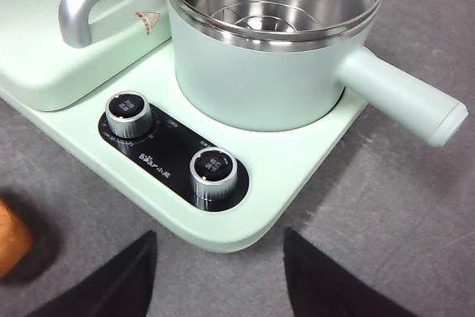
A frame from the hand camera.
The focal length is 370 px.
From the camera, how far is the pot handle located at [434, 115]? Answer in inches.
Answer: 8.9
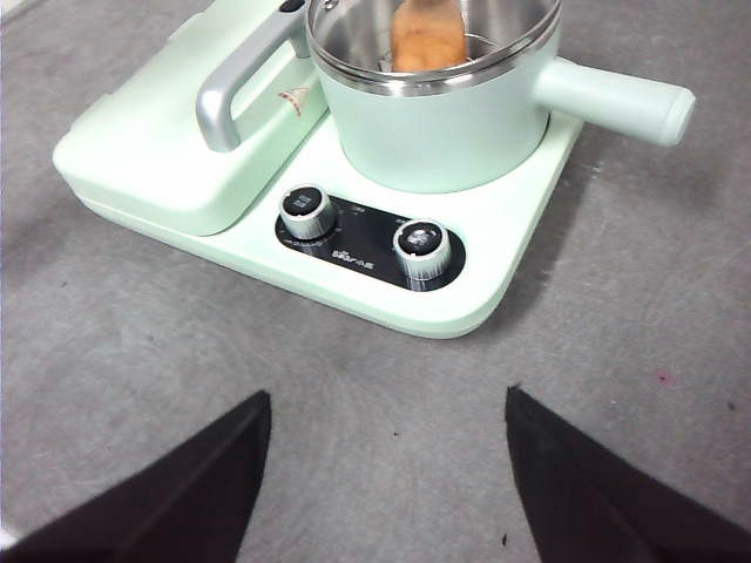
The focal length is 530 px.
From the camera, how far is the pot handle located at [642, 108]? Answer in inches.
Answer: 11.1
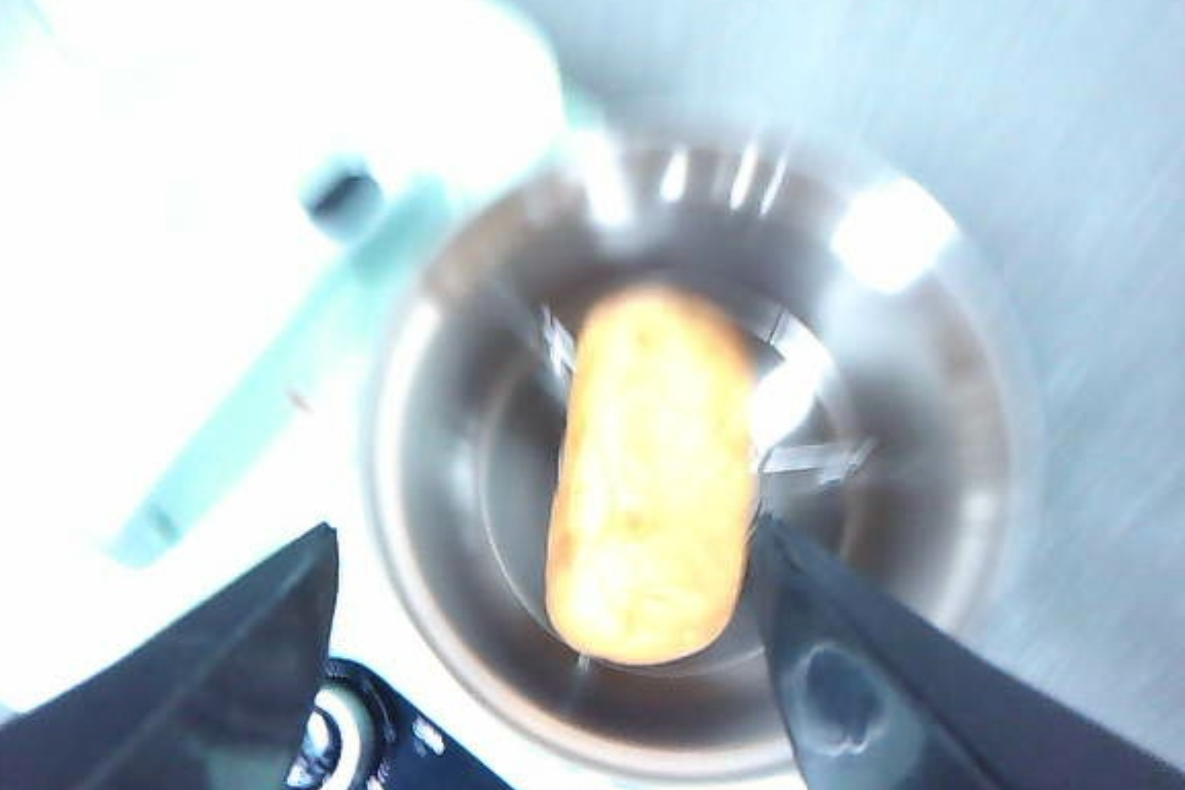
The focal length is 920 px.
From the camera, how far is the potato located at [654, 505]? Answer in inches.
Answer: 8.4
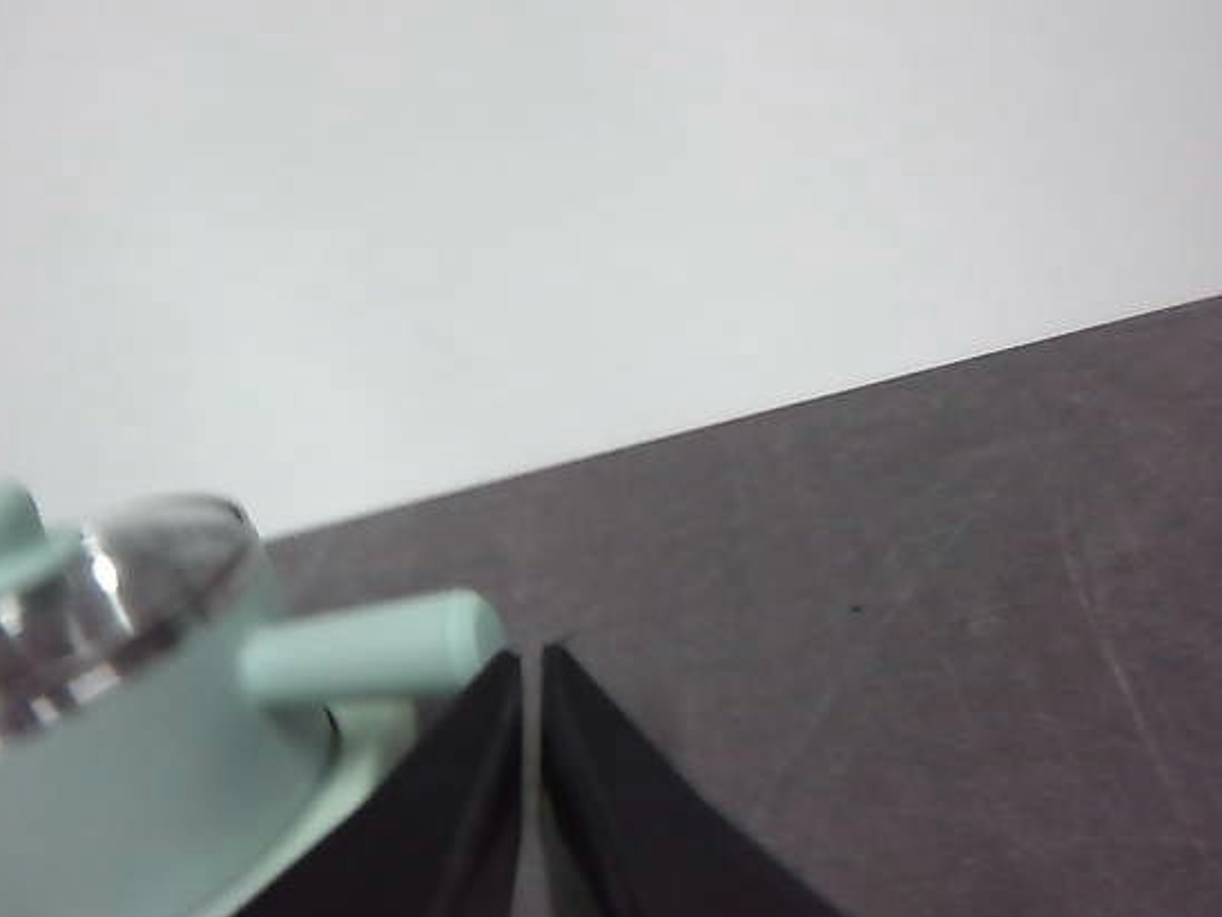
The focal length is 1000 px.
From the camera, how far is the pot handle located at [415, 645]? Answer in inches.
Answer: 12.3
